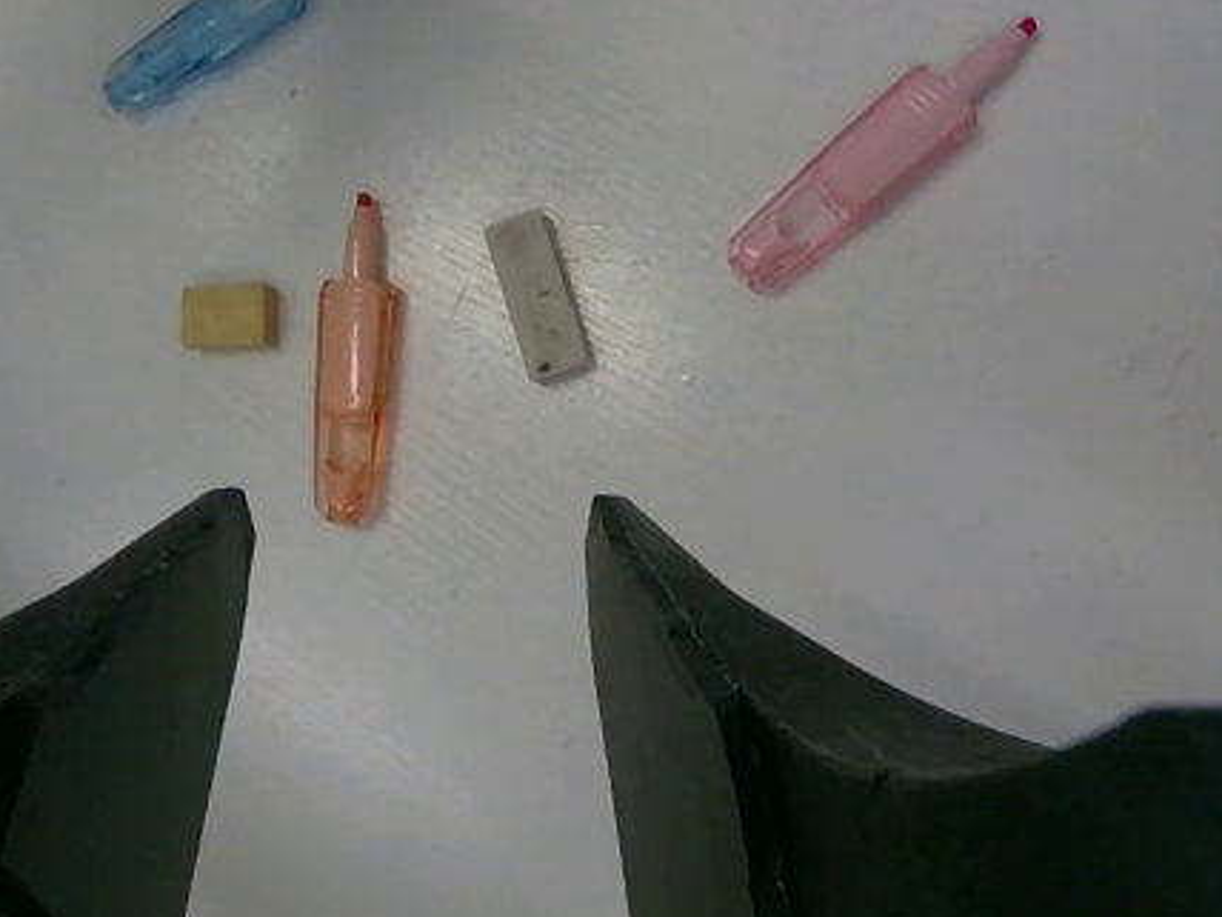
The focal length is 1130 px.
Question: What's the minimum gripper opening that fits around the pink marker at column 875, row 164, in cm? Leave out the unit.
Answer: 2.6

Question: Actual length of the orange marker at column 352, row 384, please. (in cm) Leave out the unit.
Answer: 11.3

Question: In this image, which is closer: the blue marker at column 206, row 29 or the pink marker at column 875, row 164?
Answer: pink marker

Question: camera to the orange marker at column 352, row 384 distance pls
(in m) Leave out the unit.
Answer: 0.379

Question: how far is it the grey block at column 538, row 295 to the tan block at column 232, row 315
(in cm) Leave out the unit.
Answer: 10.9

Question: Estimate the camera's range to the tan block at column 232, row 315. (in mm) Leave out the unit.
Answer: 395

